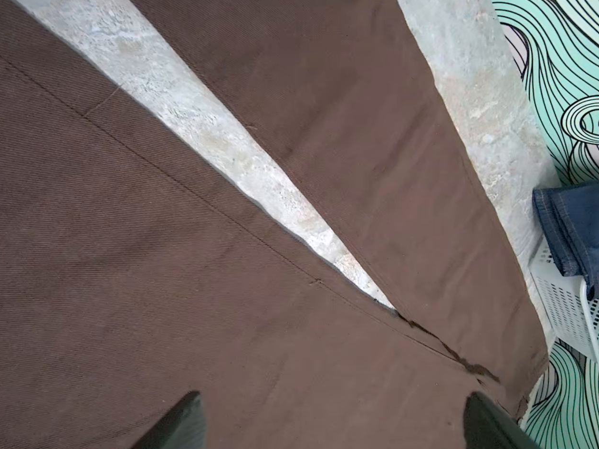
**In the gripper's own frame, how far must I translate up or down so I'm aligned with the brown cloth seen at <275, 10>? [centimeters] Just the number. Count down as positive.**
-12

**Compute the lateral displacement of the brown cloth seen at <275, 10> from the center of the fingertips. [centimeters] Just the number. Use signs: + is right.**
-4

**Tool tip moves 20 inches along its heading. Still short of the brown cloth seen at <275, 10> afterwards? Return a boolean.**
False

